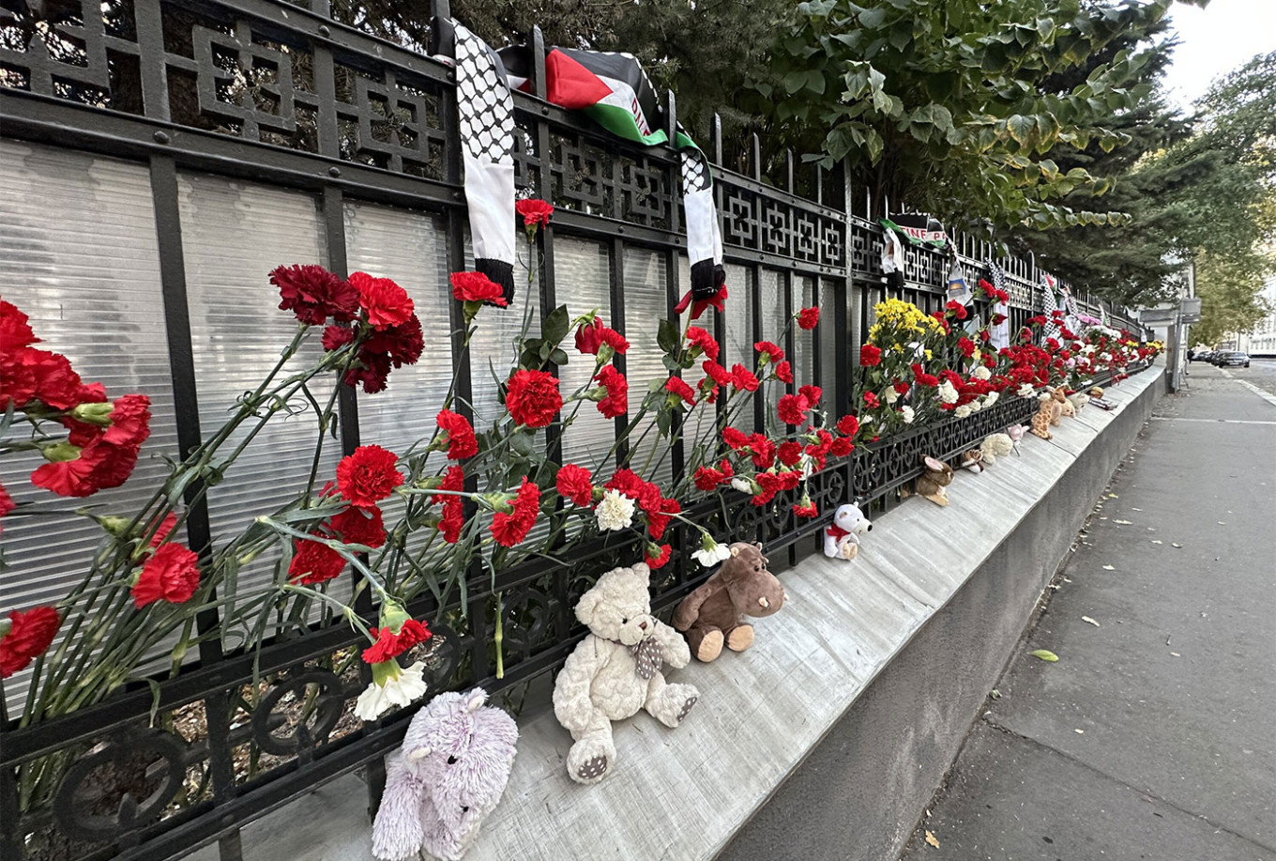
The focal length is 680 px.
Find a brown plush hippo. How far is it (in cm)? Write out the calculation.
Position in the image: (729, 603)
Endpoints: (691, 653), (766, 559)
Size in pixels = √((766 − 691)² + (653 − 559)²) = 120 px
True size ≈ 16.2 cm
Distance from the camera = focal length × true size / size in pixels = 680 × 16.2 / 120 = 91.8 cm
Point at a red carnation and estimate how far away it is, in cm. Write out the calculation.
Position in the image: (88, 470)
Endpoints: (32, 483), (137, 456)
Size in pixels = √((137 − 32)² + (483 − 456)²) = 108 px
True size ≈ 7.1 cm
Distance from the camera = focal length × true size / size in pixels = 680 × 7.1 / 108 = 44.7 cm
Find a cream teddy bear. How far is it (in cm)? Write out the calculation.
Position in the image: (617, 672)
Endpoints: (589, 782), (644, 565)
Size in pixels = √((644 − 589)² + (782 − 565)²) = 224 px
True size ≈ 25.9 cm
Distance from the camera = focal length × true size / size in pixels = 680 × 25.9 / 224 = 78.6 cm
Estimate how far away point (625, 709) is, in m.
0.784
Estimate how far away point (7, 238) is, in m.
0.540
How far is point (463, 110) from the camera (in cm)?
71.7
